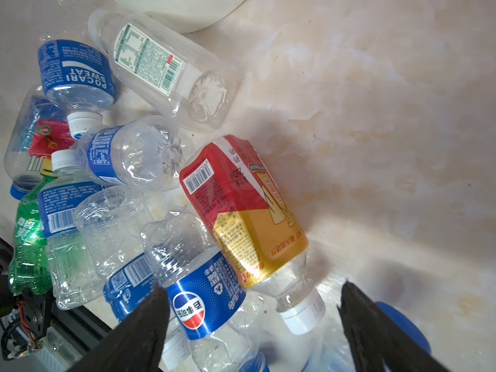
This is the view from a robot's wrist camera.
[request] In 'the white cap at (303, 316) is ___ the camera than the green bottle at (28, 267)', which phrase, farther from or closer to, would make the sentence right?
[reply] closer to
[request] Suppose both were swapped for identical balls at the same spots. Which ball would appear tinier, the white cap at (303, 316) or the green bottle at (28, 267)?
[reply] the green bottle
[request] In a Ken Burns effect going from the white cap at (303, 316) to the green bottle at (28, 267), does the view drift left or right?
[reply] left
[request] From the camera's view, which way should the gripper move to get away from the green bottle at (28, 267): left or right?
[reply] right
